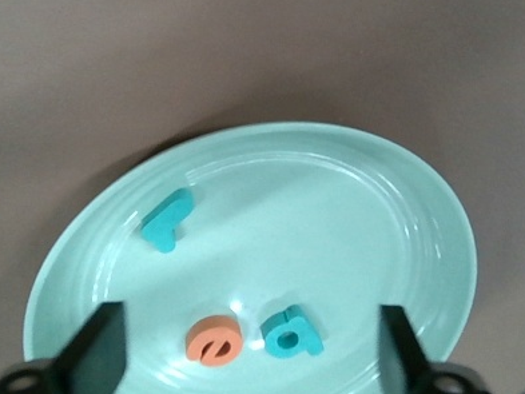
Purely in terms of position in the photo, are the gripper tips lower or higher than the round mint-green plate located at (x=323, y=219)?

Lower.

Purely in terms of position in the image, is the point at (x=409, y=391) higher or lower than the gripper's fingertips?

Lower.

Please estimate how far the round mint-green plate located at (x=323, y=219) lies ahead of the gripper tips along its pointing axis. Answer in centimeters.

Approx. 7.4cm.

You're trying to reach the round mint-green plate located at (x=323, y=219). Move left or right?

Right.

